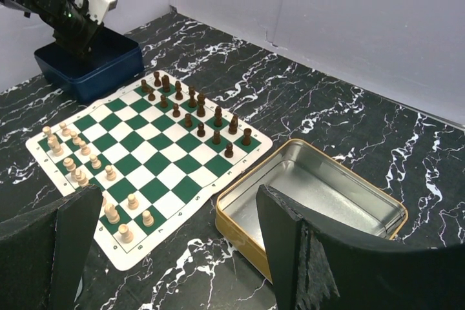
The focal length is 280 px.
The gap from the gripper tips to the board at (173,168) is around 12.8 inches.
